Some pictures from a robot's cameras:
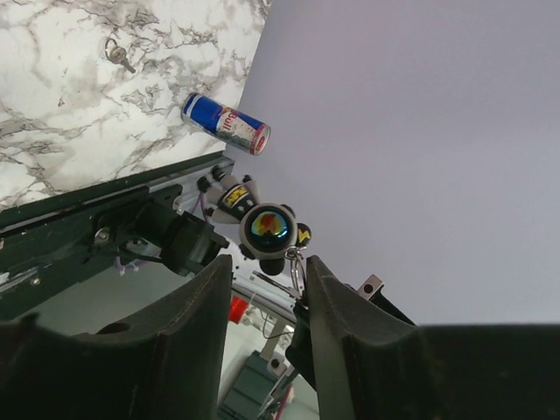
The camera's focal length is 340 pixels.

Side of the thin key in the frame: left.
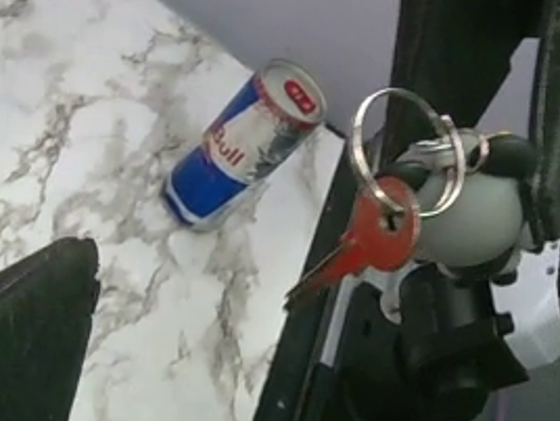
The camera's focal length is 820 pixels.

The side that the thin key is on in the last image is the right.
